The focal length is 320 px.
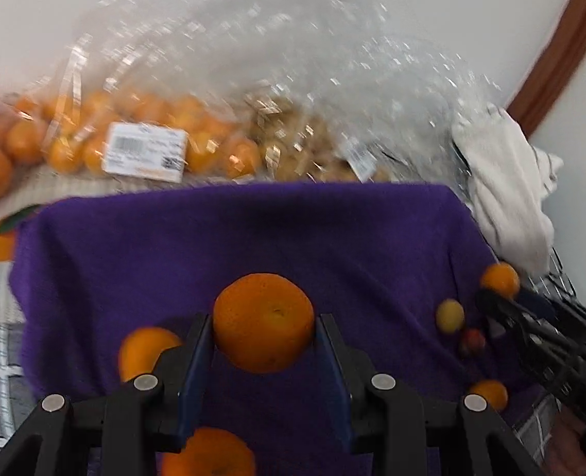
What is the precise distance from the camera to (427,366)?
0.195m

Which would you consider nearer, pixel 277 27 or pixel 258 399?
pixel 258 399

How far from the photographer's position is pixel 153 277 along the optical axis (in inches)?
6.54

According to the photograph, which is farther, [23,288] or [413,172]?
[413,172]

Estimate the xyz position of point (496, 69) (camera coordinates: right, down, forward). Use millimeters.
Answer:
(354, -284, 399)

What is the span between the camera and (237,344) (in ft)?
0.341

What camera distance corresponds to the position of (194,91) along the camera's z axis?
0.227m

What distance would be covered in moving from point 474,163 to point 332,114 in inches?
7.89

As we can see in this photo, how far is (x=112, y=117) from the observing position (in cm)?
18.9

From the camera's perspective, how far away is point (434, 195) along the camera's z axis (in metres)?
0.266

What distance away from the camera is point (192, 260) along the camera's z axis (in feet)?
0.591

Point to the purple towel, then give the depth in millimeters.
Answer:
(320,235), 224 millimeters

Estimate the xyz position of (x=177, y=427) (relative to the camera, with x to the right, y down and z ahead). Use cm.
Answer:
(-2.7, 4.6, 6.2)

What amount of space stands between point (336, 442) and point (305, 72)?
28.2cm

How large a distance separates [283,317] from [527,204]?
0.323 m

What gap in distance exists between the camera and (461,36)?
1.076 feet

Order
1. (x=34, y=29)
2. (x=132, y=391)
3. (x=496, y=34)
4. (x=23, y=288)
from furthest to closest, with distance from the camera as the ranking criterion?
(x=496, y=34) → (x=34, y=29) → (x=23, y=288) → (x=132, y=391)

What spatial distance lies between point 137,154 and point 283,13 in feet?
0.568
